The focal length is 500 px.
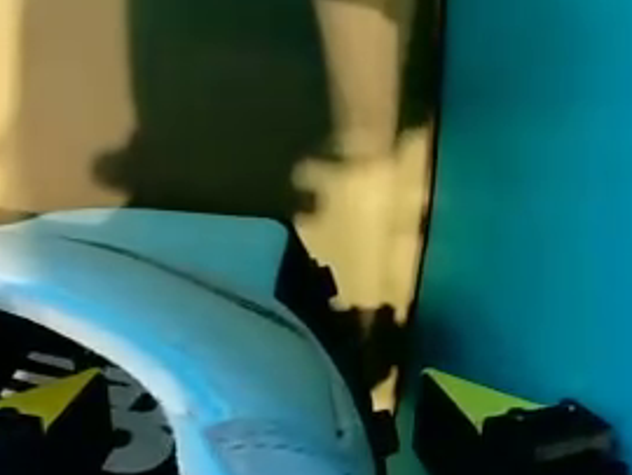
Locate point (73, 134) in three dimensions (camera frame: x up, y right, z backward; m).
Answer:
(0.032, -0.077, -0.142)

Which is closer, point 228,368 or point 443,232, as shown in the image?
point 228,368

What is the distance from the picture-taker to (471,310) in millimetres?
135

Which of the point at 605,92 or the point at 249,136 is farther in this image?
the point at 249,136

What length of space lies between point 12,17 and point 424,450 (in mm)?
176

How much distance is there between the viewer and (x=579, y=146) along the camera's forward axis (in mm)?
95

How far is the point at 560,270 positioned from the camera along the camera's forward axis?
99 millimetres

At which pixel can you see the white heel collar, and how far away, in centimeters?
[225,391], 6.4 centimeters

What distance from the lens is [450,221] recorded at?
0.501 ft

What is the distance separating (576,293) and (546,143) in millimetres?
36

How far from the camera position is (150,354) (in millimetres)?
63

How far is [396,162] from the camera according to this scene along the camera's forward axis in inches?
6.45

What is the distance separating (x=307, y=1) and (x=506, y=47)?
0.225ft

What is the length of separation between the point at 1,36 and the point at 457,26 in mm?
156

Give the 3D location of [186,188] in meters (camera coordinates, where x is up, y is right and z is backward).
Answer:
(0.015, -0.041, -0.151)

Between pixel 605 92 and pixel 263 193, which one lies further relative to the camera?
pixel 263 193

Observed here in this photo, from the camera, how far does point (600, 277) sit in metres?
0.086

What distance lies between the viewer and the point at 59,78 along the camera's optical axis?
0.455 ft

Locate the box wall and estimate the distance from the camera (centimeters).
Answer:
[574,85], 9.6 centimeters
